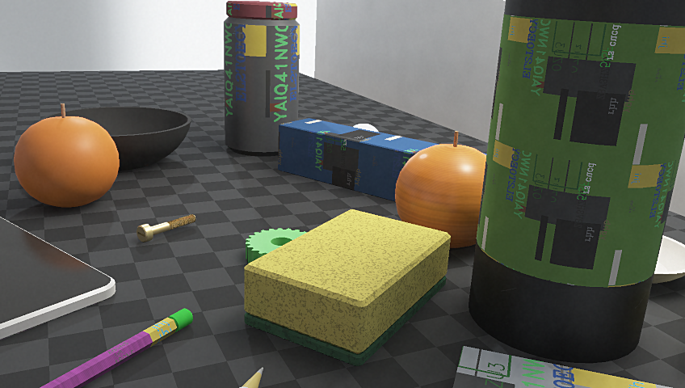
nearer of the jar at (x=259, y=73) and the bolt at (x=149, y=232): the bolt
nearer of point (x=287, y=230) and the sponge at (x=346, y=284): the sponge at (x=346, y=284)
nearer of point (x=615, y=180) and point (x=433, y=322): point (x=615, y=180)
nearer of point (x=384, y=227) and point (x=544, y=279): point (x=544, y=279)
